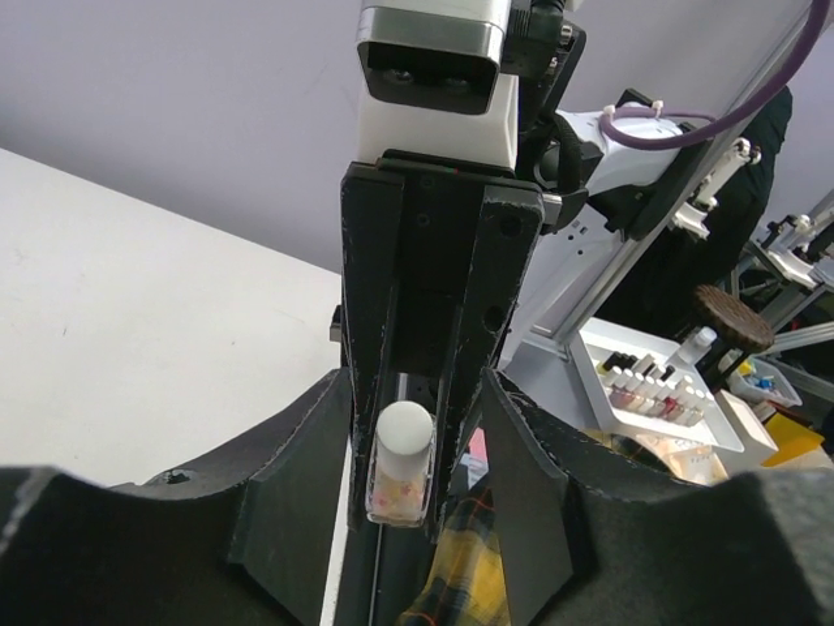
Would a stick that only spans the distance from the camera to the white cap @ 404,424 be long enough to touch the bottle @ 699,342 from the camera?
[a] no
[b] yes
a

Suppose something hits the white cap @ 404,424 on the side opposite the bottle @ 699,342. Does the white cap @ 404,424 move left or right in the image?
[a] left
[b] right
b

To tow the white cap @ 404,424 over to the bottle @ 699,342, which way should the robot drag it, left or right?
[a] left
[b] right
b

